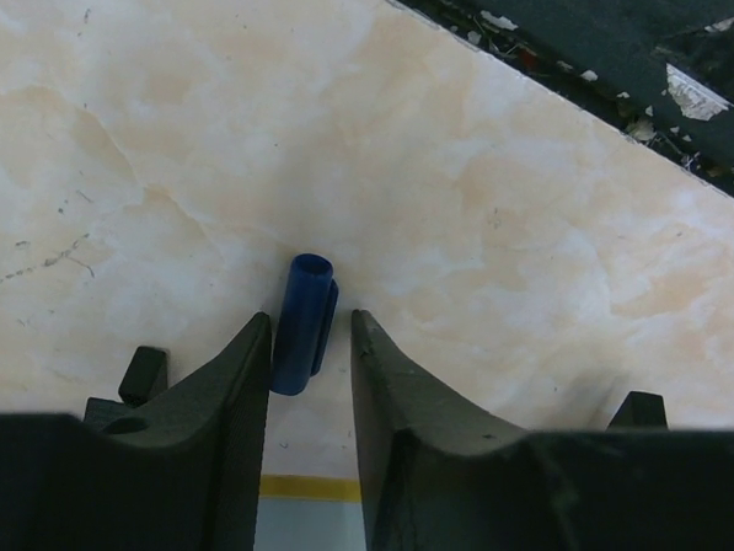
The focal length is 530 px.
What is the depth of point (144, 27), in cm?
11.0
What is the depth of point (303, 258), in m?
0.137
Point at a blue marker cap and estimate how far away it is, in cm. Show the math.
Pixel: (311, 292)
Endpoints: (279, 320), (329, 331)
Apparent size = sqrt((329 - 279)**2 + (331 - 320)**2) = 51 px
True size ~ 1.4 cm
Depth = focal length * true size / apparent size = 530 * 1.4 / 51 = 14.5 cm
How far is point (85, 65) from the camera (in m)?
0.114
